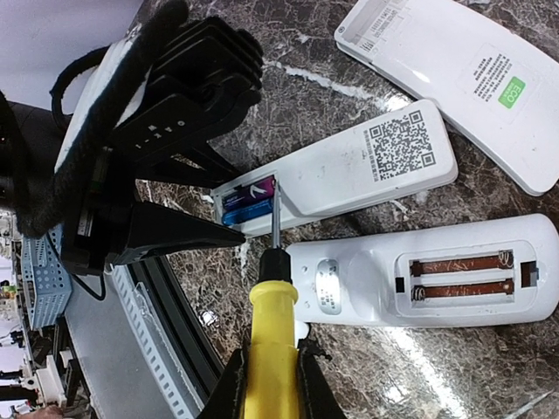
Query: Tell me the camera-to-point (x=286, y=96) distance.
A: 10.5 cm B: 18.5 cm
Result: B
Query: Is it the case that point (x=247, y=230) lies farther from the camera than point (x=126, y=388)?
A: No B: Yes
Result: A
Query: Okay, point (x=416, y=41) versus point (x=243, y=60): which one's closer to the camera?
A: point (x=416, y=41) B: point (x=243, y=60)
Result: B
